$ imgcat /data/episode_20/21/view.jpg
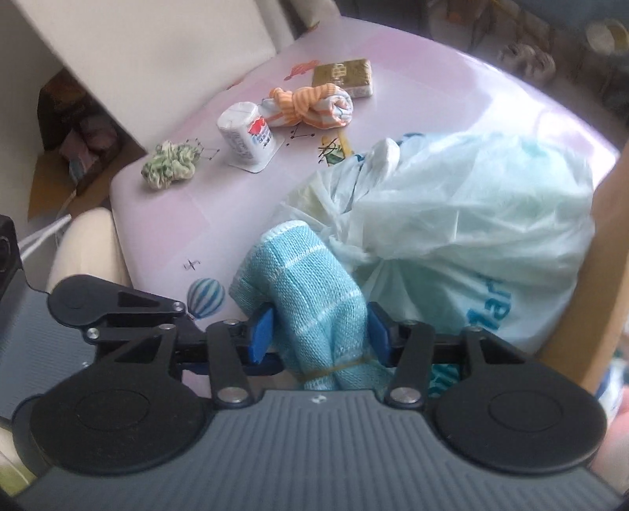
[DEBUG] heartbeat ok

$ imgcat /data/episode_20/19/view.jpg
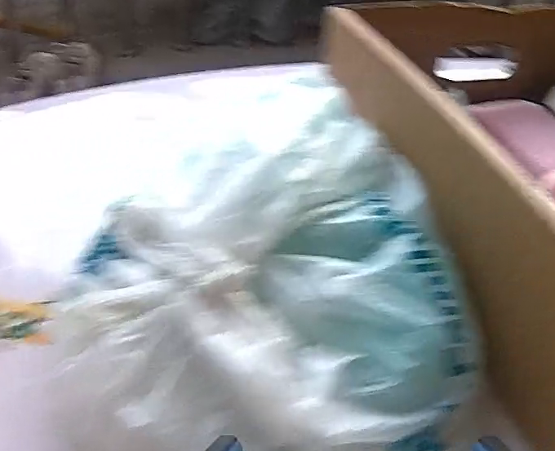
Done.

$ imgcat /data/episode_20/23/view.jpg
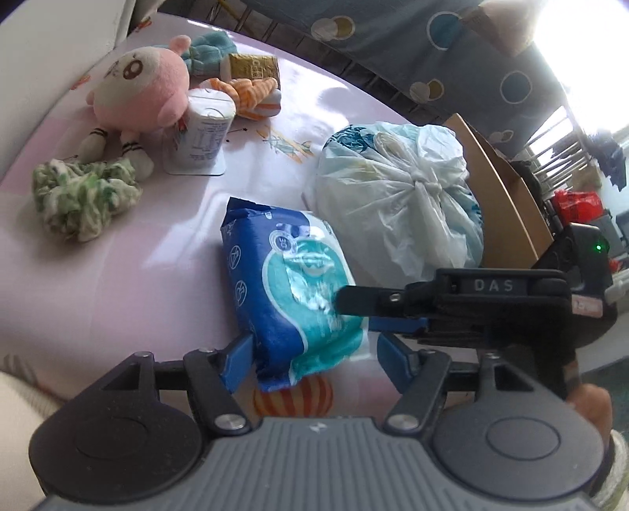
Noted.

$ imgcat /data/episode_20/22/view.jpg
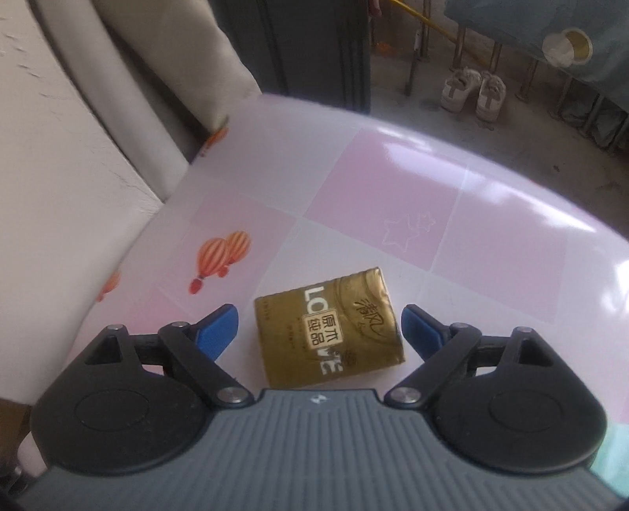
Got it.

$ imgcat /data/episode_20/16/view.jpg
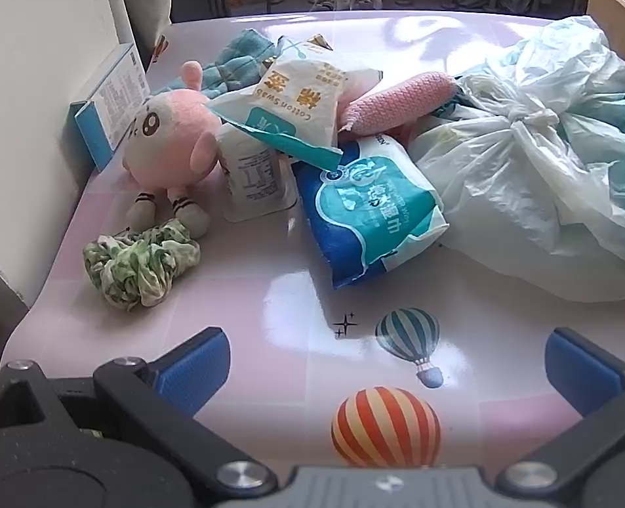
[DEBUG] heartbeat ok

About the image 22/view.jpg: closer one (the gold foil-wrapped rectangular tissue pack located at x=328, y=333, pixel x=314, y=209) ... gold foil-wrapped rectangular tissue pack located at x=328, y=333
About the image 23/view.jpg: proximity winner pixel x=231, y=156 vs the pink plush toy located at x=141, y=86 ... pink plush toy located at x=141, y=86
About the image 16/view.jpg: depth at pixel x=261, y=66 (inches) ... 18.3
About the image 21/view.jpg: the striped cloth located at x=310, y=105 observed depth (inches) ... 11.5
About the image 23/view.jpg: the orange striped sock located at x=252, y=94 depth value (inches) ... 10.4
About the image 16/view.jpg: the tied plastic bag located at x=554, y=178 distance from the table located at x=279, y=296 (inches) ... 7.9
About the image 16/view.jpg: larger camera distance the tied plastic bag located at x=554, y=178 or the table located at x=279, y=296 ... table
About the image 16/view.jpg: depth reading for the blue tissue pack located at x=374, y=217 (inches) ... 12.2
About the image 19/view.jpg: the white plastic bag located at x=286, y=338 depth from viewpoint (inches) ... 10.0
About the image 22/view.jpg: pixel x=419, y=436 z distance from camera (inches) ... 1.8
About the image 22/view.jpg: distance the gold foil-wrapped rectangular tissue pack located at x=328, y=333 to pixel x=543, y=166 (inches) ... 40.1
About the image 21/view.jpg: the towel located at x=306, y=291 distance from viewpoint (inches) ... 4.7
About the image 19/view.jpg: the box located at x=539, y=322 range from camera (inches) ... 10.1
